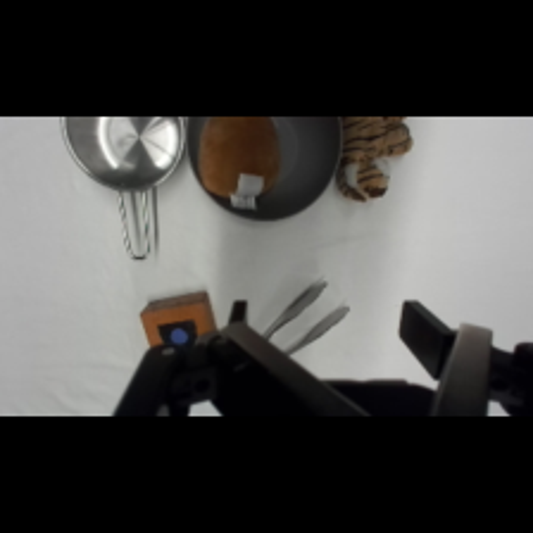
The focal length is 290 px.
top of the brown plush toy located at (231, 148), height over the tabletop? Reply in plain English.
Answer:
It reaches 8.8 cm.
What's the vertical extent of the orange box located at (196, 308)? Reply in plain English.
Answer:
Its top is 3.7 cm up.
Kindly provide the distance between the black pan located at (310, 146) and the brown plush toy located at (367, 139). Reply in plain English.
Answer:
They're about 7.2 cm apart.
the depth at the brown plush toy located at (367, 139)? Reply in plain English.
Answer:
33.7 cm.
